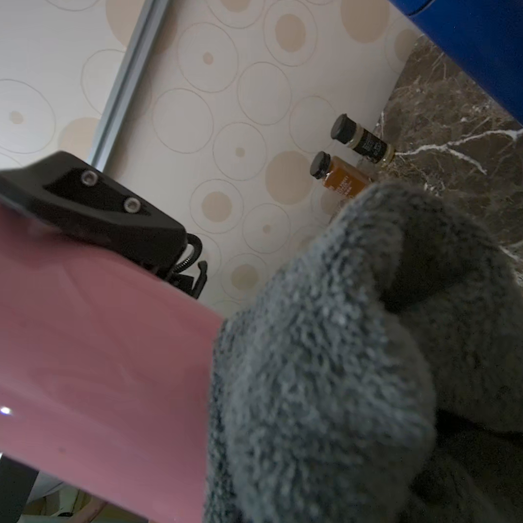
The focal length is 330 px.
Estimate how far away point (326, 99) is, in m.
0.661
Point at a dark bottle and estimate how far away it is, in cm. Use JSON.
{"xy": [347, 132], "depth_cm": 52.0}
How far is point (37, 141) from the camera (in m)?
0.539
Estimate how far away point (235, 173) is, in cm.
64.9
